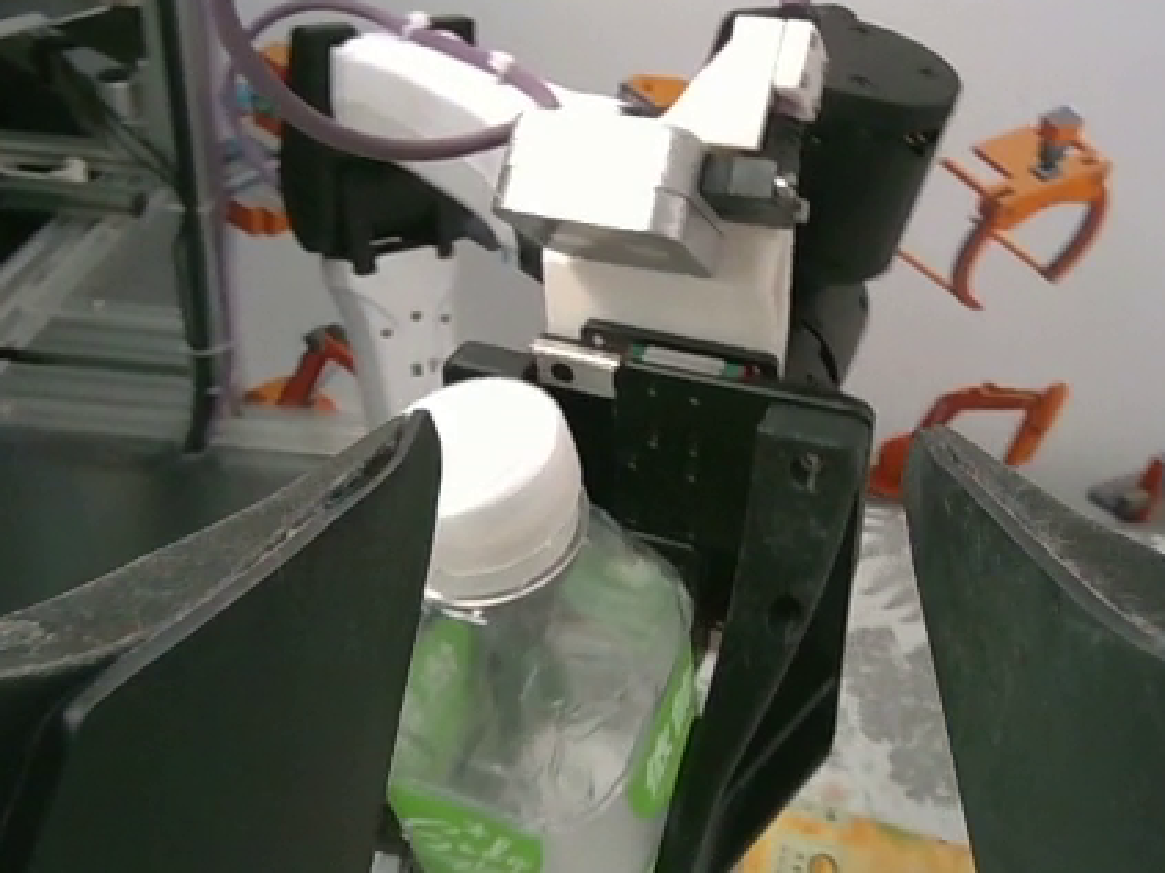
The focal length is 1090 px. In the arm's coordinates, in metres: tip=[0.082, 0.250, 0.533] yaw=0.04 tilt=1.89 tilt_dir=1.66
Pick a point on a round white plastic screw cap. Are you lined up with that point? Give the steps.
Round white plastic screw cap: pixel (491, 464)
Going straight down, the gripper lands at: (604, 836)
Error right in the picture ≈ -0.026 m
Error up in the picture ≈ 0.012 m
Picture right, in the arm's axes = (cos(yaw), sin(yaw)) = (cos(0.04), sin(0.04)) = (0.999, 0.040)
Picture up, in the arm's axes = (-sin(yaw), cos(yaw)) = (-0.040, 0.999)
Move = error right × picture right + error up × picture up = -0.026 × (0.999, 0.040) + 0.012 × (-0.040, 0.999) = (-0.026, 0.011) m
New position = tip + move = (0.082, 0.250) + (-0.026, 0.011) = (0.056, 0.261) m
Distance to move = √((-0.026)² + 0.011²) = 0.028 m
Lined up (within 0.02 m)? 0.028 ≥ 0.02, so no
